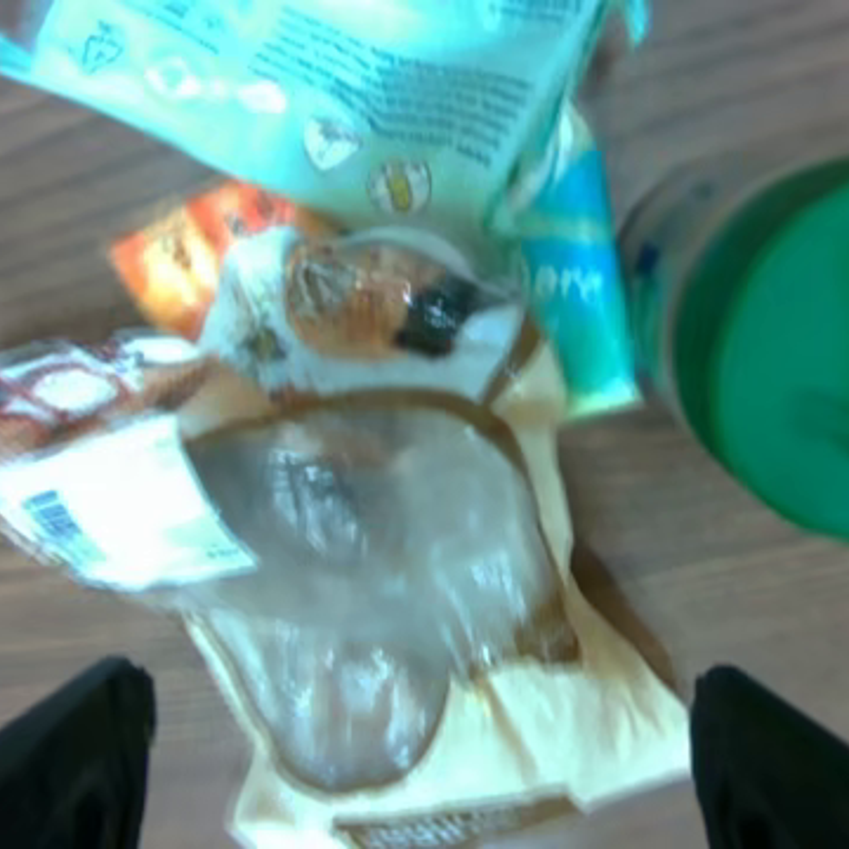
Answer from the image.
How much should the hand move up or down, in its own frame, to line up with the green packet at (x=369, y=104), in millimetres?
You'd move 65 millimetres up.
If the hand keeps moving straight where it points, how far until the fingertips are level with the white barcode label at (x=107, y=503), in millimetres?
About 71 millimetres, forward only.
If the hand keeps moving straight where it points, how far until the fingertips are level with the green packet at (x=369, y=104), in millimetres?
About 89 millimetres, forward only.
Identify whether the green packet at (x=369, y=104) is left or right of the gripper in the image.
Hmm, left.
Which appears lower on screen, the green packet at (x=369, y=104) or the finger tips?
In the 2D image, the finger tips appear lower than the green packet at (x=369, y=104).
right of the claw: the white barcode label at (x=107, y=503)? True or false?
false
